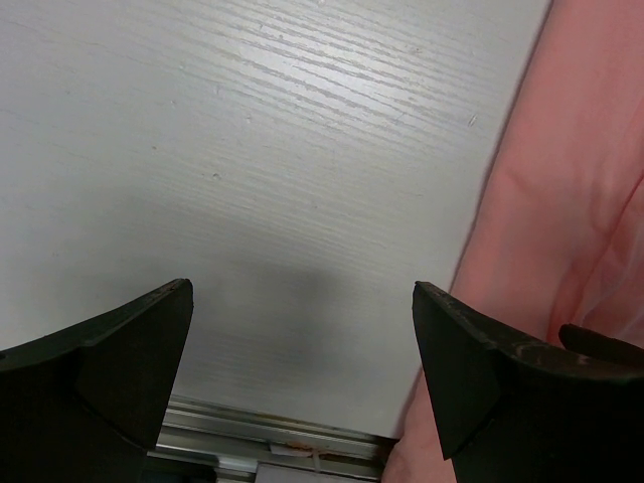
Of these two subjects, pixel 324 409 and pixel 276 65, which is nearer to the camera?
pixel 276 65

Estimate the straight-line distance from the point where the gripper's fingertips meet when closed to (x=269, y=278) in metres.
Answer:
0.078

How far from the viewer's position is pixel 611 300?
0.799 feet

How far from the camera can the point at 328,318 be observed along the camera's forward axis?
0.234m

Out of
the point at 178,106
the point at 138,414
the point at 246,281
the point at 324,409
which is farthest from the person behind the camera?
the point at 324,409

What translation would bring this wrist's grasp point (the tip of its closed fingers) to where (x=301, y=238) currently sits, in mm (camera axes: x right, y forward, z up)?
(-2, 71, 20)

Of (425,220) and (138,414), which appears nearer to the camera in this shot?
(138,414)

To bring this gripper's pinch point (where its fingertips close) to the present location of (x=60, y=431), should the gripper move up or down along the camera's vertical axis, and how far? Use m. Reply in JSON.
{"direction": "down", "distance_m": 0.019}

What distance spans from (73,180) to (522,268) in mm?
254

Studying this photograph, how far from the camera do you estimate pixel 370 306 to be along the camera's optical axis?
0.770 feet

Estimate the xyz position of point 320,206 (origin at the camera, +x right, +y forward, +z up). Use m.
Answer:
(0.003, 0.218, 0.021)

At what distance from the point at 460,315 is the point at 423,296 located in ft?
0.099

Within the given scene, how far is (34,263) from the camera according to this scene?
0.688ft

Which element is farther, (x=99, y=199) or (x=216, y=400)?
(x=216, y=400)

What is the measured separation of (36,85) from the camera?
7.48 inches

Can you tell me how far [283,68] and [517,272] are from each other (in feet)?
0.578

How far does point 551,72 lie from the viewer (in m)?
0.210

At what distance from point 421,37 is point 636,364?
0.180m

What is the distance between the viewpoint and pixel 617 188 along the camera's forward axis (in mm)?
228

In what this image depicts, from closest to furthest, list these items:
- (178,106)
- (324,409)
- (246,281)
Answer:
(178,106) < (246,281) < (324,409)

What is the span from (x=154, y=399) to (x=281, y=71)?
0.527 feet

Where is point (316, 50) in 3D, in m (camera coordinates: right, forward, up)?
(0.001, 0.199, 0.099)

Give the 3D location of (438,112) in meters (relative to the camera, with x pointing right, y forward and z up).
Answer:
(0.067, 0.212, 0.072)

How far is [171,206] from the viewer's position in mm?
210

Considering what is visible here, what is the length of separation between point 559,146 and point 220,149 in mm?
187

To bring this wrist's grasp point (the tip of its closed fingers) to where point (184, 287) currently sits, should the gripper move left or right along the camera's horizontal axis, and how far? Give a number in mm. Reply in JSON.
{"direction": "left", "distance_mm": 42}

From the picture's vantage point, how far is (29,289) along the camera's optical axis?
0.697 ft
